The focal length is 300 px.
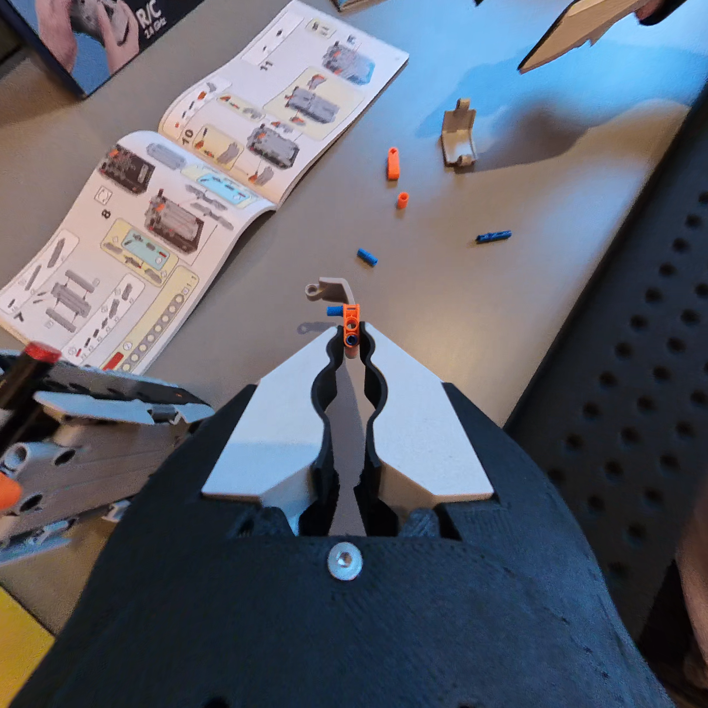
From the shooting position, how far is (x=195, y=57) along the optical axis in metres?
0.26

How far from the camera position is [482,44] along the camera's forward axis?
26.1 centimetres

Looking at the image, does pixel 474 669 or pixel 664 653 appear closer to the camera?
pixel 474 669

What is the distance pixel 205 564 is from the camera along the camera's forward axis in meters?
0.05

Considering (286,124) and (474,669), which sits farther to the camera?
(286,124)

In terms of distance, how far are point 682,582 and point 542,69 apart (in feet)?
1.47

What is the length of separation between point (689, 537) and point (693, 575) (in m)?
0.03

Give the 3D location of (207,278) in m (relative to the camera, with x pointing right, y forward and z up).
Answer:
(-0.100, 0.204, 0.052)

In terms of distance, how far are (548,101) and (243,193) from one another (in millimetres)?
260

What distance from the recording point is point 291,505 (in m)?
0.07

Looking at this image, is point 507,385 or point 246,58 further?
point 246,58

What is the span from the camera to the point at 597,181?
229 millimetres

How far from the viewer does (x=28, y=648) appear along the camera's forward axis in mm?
151

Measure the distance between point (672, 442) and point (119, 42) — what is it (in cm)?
48.8

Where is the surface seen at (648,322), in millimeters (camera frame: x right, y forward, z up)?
(179, 181, 19)

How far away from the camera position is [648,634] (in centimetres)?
26.8

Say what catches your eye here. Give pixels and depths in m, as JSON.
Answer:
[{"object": "grey curved panel", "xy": [332, 290], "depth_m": 0.162}, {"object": "orange connector", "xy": [350, 325], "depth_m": 0.144}, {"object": "matte grey counter", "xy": [440, 306], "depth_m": 0.208}]

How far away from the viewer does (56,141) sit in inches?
9.54
